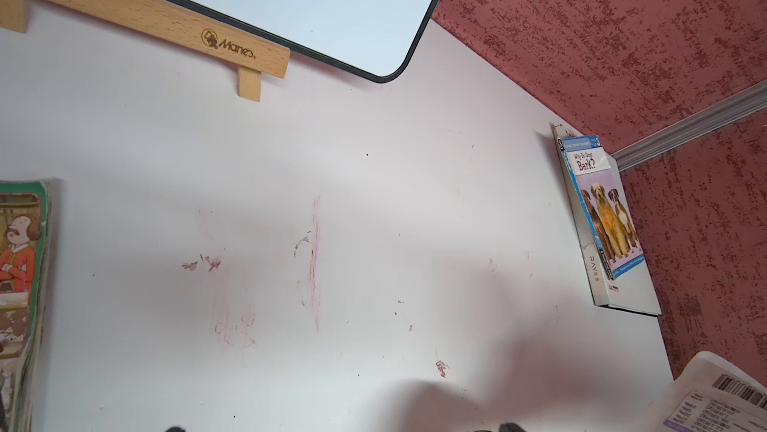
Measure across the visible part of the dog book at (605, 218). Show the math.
Physical size ≈ 28.9 cm
Edges: (585, 135), (627, 309)
Apparent size = √((627 - 585)² + (309 - 135)²) = 179 px
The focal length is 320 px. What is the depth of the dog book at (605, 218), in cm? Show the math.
Depth = focal length × physical size / apparent size = 320 × 28.9 / 179 = 51.7 cm
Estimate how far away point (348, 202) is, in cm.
30.9
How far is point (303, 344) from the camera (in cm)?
25.0
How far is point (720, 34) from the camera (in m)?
0.510
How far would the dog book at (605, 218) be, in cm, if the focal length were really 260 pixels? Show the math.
Depth = focal length × physical size / apparent size = 260 × 28.9 / 179 = 42.0 cm
